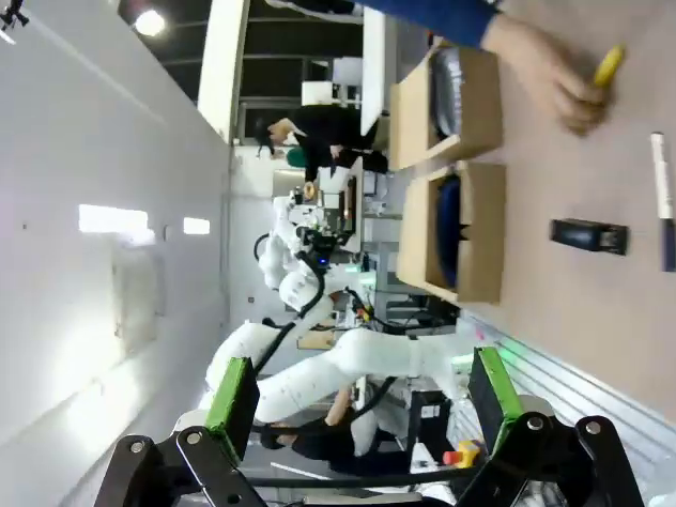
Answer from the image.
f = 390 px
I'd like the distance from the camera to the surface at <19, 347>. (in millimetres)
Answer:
1462 millimetres.
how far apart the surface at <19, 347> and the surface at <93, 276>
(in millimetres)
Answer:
857 millimetres.
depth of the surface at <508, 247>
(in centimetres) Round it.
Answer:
62 centimetres.
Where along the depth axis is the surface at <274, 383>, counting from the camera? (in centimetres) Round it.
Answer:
94 centimetres.
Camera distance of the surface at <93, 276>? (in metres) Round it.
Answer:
2.26 metres.
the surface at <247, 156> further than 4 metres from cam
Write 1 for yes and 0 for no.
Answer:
1
